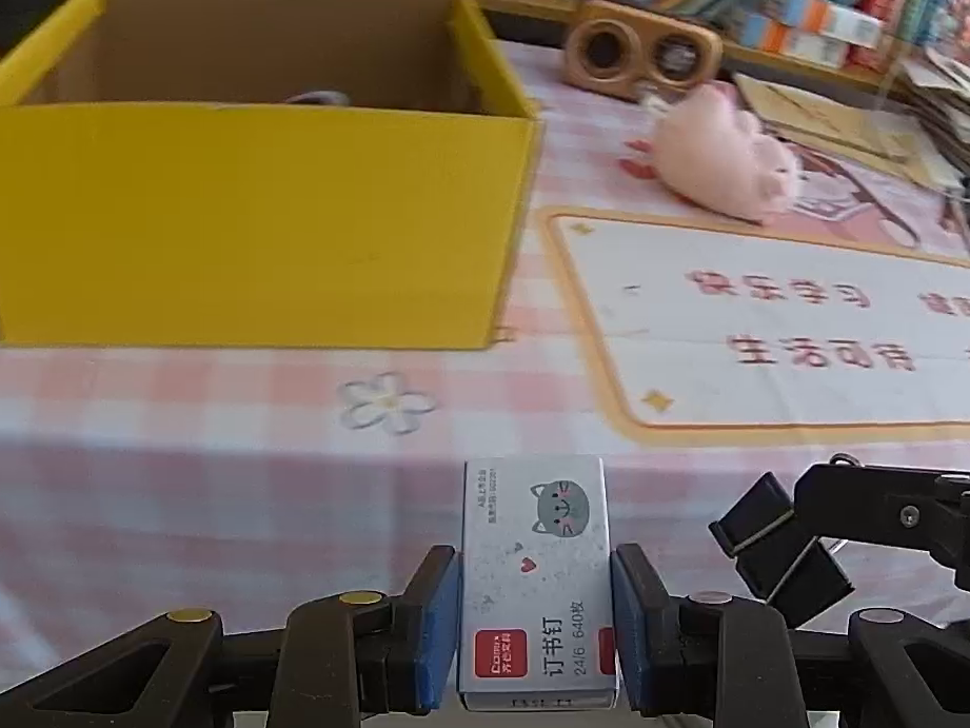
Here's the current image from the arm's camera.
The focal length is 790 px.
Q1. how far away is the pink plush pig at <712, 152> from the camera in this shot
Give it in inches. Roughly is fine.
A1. ~20 in

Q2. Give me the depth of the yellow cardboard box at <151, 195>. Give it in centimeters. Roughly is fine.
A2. ~28 cm

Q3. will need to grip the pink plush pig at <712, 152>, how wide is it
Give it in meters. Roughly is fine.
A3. ~0.10 m

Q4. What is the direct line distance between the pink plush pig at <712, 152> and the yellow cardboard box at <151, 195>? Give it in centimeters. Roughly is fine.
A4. ~36 cm

